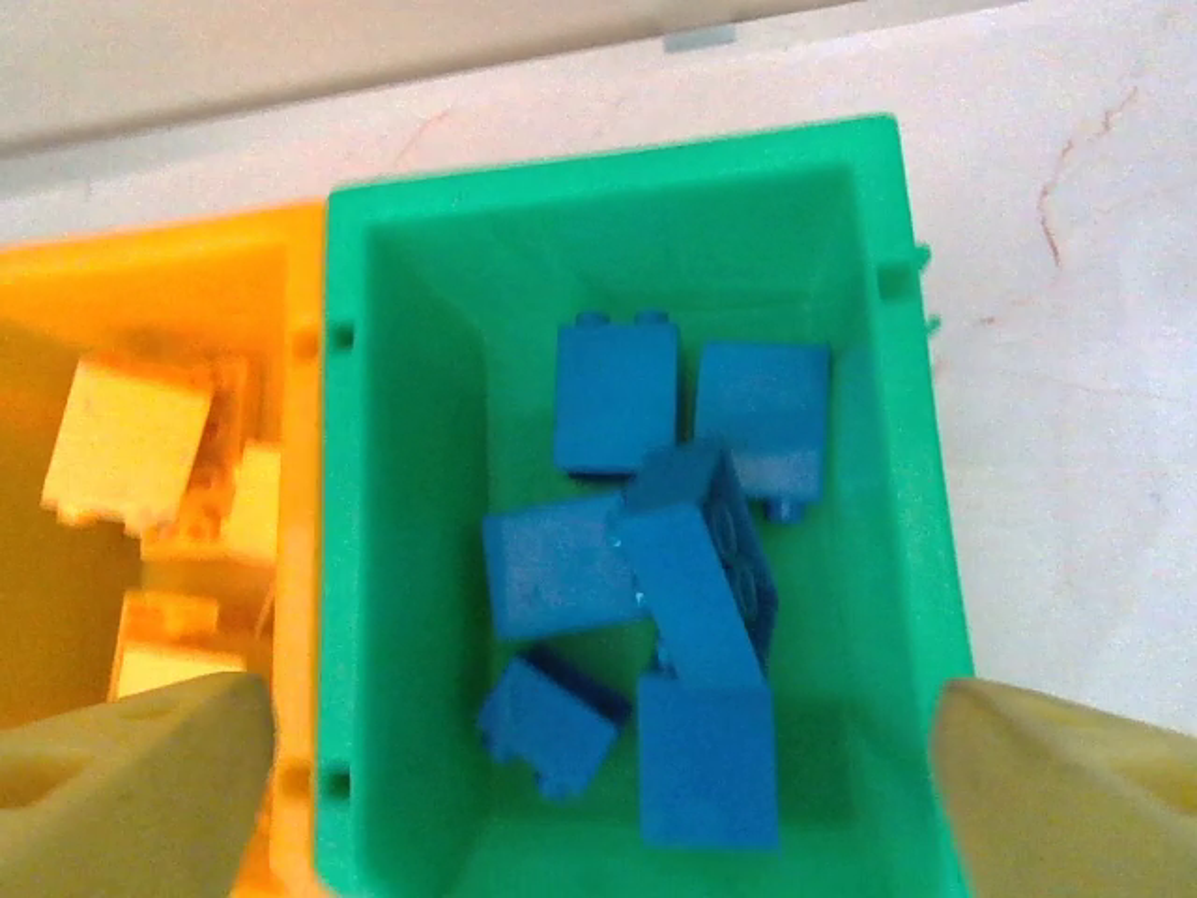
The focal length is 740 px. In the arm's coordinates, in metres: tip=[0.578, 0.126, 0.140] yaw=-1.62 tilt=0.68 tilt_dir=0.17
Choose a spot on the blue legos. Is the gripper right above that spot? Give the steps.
Blue legos: pixel (683, 582)
Where the gripper would land: (661, 660)
Offset right in the picture: about 0.006 m
Offset up in the picture: about 0.016 m
Picture right, in the arm's axes = (cos(yaw), sin(yaw)) = (cos(-1.62), sin(-1.62)) = (-0.049, -0.999)
Picture up, in the arm's axes = (-sin(yaw), cos(yaw)) = (0.999, -0.049)
Move = offset right * picture right + offset up * picture up = 0.006 * (-0.049, -0.999) + 0.016 * (0.999, -0.049) = (0.016, -0.007) m
New position = tip + move = (0.578, 0.126) + (0.016, -0.007) = (0.594, 0.119) m
Distance to move = sqrt(0.016^2 + (-0.007)^2) = 0.017 m
Lined up (within 0.02 m)? 0.017 < 0.02, so yes
